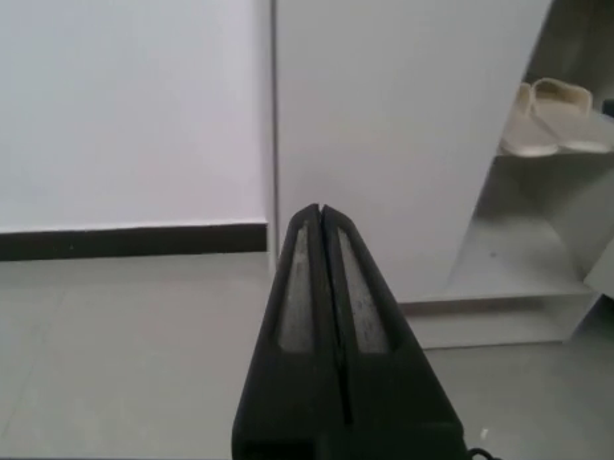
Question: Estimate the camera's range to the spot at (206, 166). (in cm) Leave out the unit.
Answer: 59.9

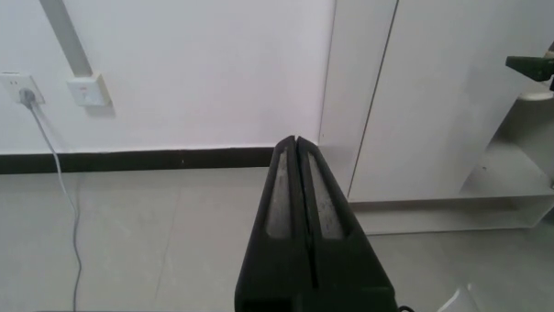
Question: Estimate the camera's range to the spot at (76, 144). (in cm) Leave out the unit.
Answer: 62.9

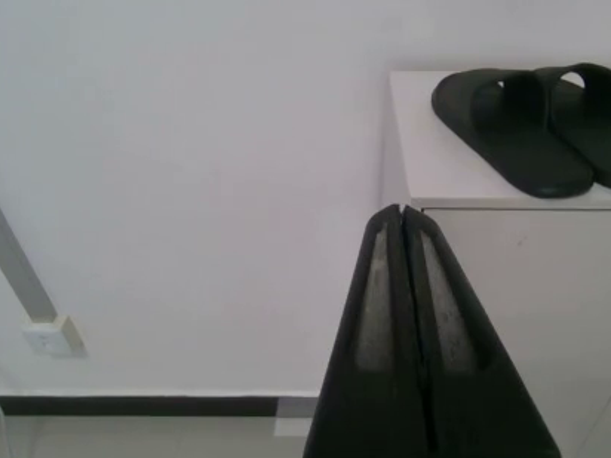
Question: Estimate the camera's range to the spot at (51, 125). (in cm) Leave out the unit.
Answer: 52.9

